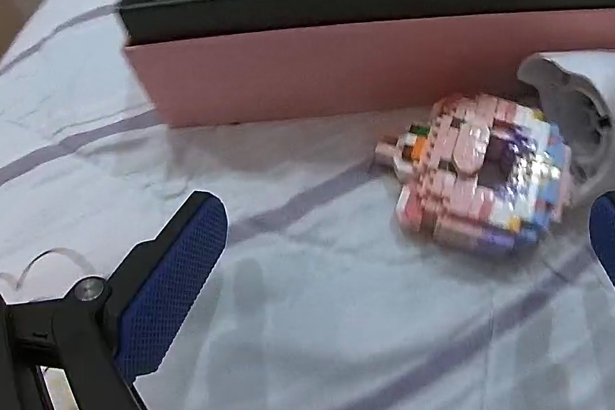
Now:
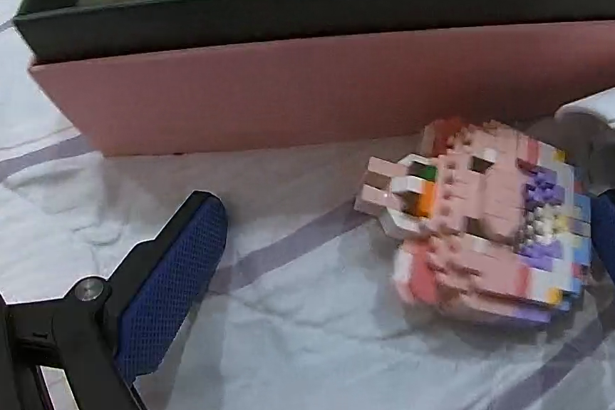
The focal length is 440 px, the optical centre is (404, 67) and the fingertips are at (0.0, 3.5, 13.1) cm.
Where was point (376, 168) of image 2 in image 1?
[390, 130]
